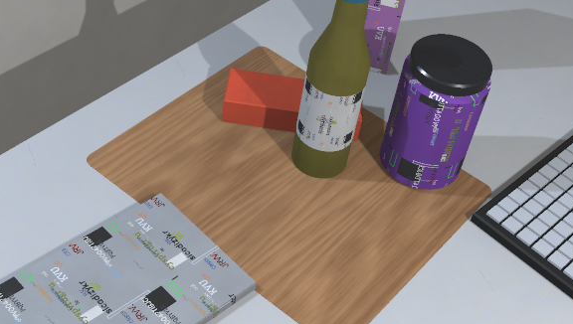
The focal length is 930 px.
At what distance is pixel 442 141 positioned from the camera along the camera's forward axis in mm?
919

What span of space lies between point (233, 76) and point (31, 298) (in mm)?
337

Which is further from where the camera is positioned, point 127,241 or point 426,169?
point 426,169

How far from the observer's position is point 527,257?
0.916 metres

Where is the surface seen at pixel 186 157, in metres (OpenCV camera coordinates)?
(-0.104, -0.005, 0.967)

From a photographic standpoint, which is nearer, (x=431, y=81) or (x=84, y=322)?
(x=84, y=322)

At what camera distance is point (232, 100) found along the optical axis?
38.94 inches

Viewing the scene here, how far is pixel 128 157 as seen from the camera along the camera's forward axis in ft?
3.139

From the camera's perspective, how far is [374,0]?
40.74 inches

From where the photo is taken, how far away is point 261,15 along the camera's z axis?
45.45 inches

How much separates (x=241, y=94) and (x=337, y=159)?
130 mm

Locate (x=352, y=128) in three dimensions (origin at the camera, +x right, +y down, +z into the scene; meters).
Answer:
(0.067, -0.034, 0.935)

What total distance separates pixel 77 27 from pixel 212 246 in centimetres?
69.7

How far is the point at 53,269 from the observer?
0.836 metres

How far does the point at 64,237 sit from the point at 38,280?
61 millimetres

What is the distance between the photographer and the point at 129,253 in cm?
85.9
